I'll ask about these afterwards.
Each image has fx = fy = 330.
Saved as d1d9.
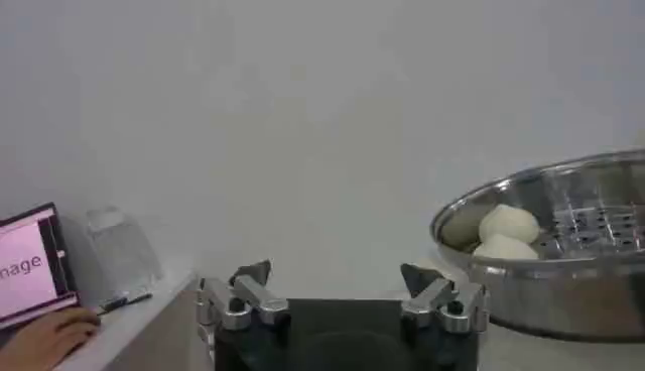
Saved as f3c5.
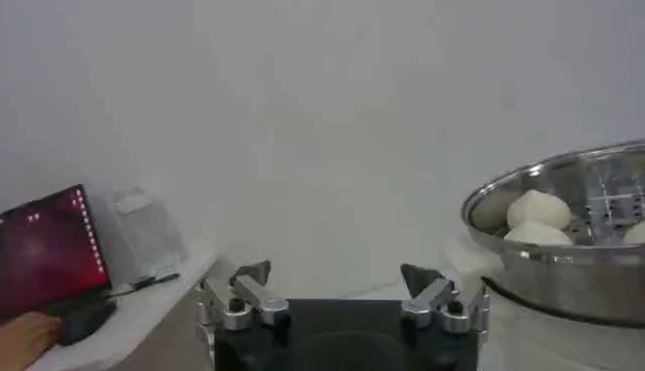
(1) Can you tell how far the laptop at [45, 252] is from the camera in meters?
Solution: 0.796 m
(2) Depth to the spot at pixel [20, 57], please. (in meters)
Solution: 0.747 m
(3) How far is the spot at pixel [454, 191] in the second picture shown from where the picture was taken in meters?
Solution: 0.710 m
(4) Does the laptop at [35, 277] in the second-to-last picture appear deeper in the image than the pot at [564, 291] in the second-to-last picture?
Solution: yes
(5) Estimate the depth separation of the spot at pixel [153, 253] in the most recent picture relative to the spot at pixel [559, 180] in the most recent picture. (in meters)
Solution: 0.311 m
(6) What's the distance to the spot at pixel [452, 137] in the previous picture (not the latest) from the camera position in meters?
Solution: 0.680 m
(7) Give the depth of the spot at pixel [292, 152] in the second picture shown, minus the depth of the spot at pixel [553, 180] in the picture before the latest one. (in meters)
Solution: 0.247 m
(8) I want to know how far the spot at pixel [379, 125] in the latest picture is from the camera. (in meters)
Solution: 0.694 m
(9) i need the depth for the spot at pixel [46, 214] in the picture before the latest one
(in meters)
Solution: 0.756 m
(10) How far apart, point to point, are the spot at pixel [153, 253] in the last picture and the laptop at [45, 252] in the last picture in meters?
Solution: 0.261 m
